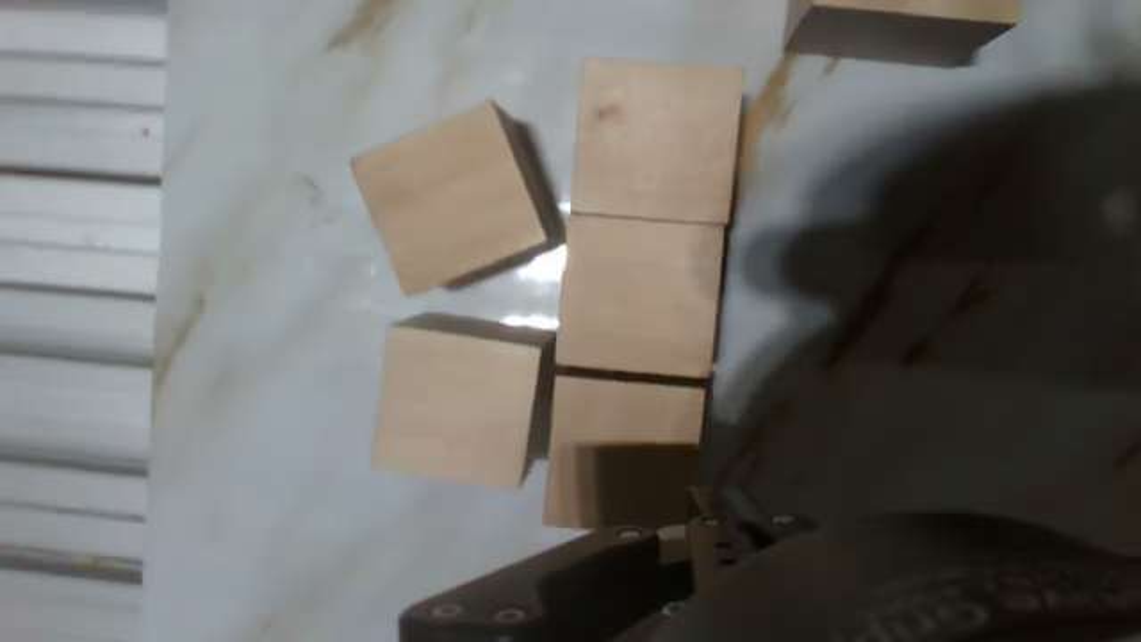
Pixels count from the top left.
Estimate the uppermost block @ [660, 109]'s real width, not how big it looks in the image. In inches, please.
1.9
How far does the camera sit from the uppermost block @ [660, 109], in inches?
9.7
